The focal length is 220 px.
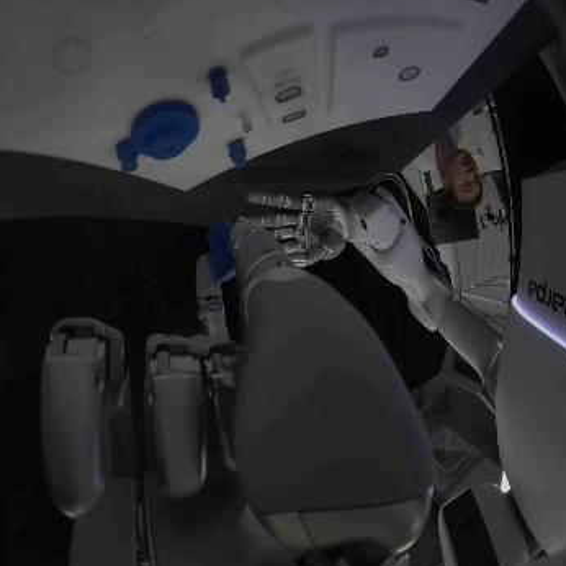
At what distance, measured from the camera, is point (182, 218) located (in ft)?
1.539

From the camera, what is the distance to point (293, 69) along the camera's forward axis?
0.489 ft

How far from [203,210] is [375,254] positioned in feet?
1.245

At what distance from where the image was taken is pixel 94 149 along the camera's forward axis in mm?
140

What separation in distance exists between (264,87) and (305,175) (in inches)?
12.36

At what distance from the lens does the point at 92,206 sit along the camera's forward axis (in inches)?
9.05

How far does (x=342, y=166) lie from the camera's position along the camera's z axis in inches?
17.82

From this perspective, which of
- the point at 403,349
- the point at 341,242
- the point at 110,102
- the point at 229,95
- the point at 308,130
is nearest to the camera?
the point at 110,102

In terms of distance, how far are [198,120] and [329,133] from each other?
0.618ft

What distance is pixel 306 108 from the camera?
20.9 centimetres

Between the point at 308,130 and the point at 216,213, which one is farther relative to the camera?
the point at 216,213

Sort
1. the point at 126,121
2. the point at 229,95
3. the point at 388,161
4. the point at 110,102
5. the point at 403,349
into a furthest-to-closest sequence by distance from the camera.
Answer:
1. the point at 403,349
2. the point at 388,161
3. the point at 229,95
4. the point at 126,121
5. the point at 110,102

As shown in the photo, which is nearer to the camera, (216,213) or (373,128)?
(373,128)

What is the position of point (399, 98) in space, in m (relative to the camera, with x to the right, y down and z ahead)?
(0.142, -0.176, 0.213)

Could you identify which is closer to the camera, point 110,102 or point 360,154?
point 110,102

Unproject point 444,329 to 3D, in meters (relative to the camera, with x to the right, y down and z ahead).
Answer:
(0.419, 0.083, 0.483)

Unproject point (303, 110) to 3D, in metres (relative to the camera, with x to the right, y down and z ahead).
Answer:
(0.025, -0.147, 0.210)

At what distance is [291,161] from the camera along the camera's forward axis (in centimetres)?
36.6

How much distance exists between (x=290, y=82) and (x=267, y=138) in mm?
106

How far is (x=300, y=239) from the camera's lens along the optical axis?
1.183ft

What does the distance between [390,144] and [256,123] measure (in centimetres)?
28.2

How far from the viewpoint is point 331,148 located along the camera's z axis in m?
0.348

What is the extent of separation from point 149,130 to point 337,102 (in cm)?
18.8
